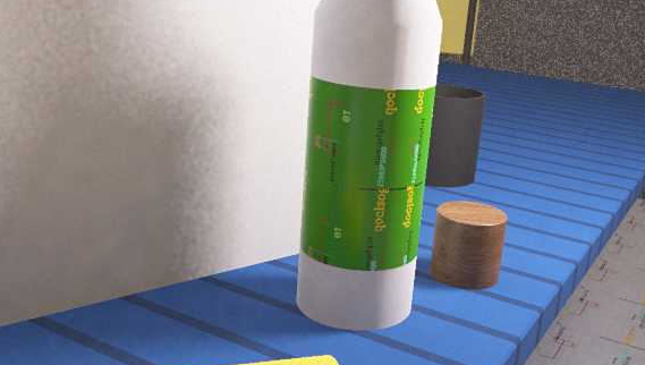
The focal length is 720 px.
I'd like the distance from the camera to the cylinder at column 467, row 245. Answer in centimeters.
approx. 49.8 cm
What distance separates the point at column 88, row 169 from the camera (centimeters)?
approx. 43.2 cm
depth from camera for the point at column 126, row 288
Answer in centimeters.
approx. 46.9 cm
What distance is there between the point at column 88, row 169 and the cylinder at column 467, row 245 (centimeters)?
approx. 25.2 cm
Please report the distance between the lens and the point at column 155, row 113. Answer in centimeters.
approx. 44.8 cm
